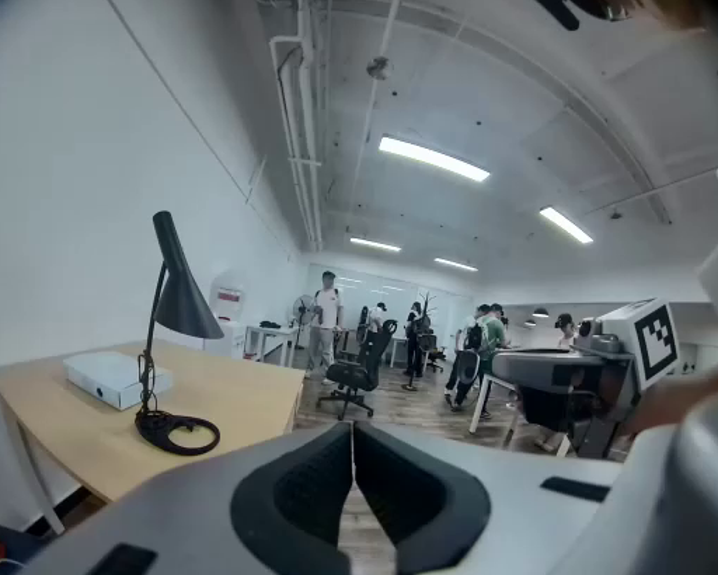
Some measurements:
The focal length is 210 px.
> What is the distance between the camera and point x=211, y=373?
0.74 metres.
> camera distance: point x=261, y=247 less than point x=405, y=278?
Yes.
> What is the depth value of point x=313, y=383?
2.78 metres.
